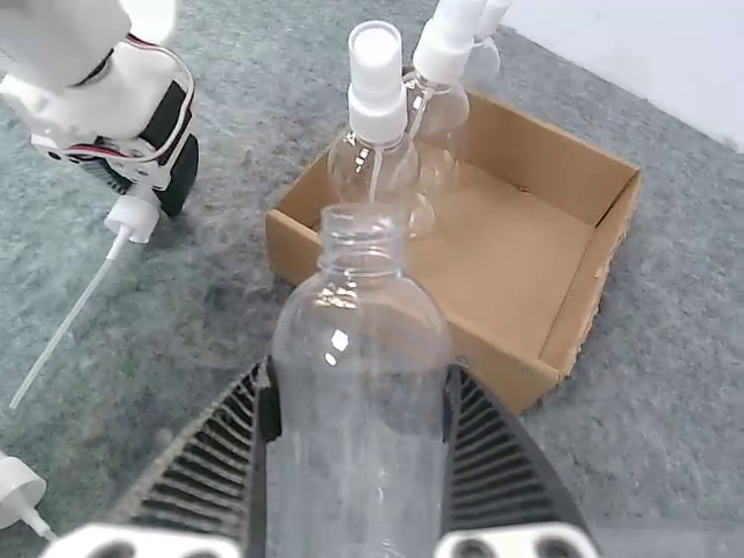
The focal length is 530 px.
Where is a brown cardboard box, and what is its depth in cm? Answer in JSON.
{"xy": [533, 226], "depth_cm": 32.2}
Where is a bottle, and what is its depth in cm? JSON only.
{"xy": [360, 345], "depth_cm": 12.0}
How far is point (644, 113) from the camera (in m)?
0.40
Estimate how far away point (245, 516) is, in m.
0.08
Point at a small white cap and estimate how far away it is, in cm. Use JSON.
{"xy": [445, 43], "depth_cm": 21.8}
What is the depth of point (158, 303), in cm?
27.8
